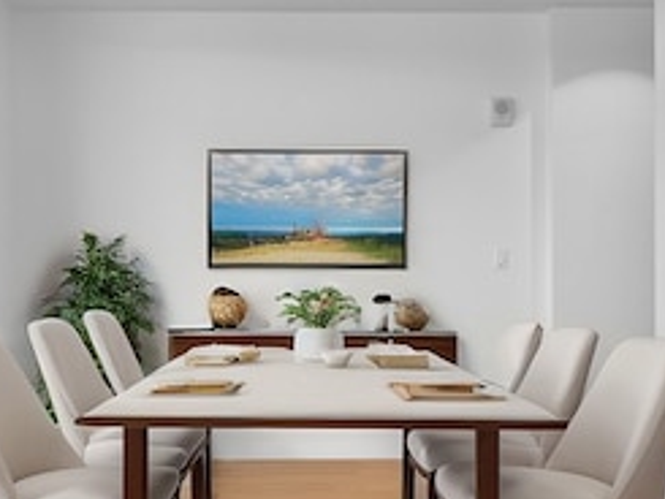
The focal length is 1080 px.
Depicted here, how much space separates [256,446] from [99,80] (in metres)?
2.32

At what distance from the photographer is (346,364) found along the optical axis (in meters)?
3.47

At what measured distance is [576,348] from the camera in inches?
133

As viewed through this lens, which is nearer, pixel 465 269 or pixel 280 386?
pixel 280 386

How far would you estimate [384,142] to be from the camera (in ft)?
20.8

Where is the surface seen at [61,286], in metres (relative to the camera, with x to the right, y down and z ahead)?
(-1.56, 0.21, 6.09)

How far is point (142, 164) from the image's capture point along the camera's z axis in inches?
246

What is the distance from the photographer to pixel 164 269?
6.23m

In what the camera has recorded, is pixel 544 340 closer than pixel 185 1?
Yes

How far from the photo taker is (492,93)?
639cm

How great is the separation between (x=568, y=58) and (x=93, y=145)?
2757mm

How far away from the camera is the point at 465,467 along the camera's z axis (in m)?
2.85

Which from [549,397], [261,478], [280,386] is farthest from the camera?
[261,478]

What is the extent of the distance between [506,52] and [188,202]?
2.03 metres

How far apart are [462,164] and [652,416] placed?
406cm

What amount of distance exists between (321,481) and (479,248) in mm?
1725

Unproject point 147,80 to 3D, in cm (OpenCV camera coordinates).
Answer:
(-108, -98, 627)

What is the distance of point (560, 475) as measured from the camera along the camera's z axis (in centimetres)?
267

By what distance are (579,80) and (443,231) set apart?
1135mm

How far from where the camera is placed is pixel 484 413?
223 centimetres

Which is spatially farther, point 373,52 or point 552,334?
point 373,52

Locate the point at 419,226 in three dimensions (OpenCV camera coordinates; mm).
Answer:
(499, -128, 6323)

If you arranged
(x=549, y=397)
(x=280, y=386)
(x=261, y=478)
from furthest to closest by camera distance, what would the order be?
(x=261, y=478) → (x=549, y=397) → (x=280, y=386)
